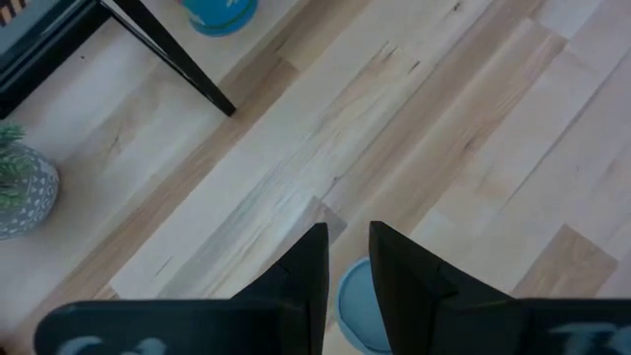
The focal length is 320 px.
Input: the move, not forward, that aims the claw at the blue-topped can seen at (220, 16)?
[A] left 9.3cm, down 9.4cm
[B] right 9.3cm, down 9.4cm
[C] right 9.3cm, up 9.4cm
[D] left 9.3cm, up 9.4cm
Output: D
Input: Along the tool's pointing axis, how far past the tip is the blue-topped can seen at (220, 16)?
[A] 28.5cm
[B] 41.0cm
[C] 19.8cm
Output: C
